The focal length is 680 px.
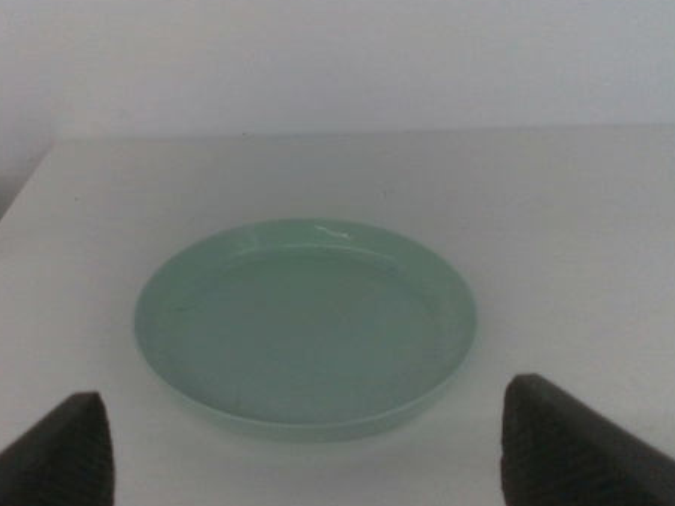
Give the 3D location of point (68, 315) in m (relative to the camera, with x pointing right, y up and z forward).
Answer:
(-0.159, -0.037, 0.390)

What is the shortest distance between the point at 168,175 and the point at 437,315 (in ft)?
0.914

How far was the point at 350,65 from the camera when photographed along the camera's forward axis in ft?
1.986

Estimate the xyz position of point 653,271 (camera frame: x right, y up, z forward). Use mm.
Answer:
(196, -12, 441)

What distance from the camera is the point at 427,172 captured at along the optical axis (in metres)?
0.570

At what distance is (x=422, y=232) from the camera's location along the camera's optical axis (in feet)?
1.583

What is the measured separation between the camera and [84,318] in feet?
1.272

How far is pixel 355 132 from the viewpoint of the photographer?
2.098ft

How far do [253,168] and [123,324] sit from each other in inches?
9.08

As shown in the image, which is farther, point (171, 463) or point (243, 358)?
point (243, 358)

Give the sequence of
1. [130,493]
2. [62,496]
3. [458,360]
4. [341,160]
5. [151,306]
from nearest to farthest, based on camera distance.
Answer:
1. [62,496]
2. [130,493]
3. [458,360]
4. [151,306]
5. [341,160]

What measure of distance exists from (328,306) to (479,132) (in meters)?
0.320

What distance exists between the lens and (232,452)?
302 millimetres

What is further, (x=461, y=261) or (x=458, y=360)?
(x=461, y=261)

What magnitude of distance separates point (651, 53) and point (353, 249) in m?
0.354

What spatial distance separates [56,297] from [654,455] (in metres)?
0.380

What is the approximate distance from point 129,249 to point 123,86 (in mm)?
211

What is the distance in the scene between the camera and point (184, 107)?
2.012ft

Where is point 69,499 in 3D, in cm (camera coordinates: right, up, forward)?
(-3.9, -3.6, 9.6)

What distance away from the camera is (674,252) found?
0.461m

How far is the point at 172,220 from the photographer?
1.619 feet

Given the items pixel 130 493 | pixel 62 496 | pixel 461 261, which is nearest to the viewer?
pixel 62 496

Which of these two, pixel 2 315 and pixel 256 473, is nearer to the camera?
pixel 256 473
